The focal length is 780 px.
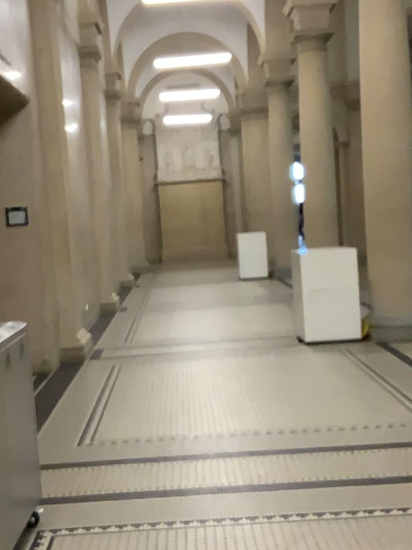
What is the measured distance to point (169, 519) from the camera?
3.79 metres

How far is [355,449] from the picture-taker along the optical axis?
4.53 metres

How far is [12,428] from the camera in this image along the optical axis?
3.42m

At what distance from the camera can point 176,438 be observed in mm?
4914
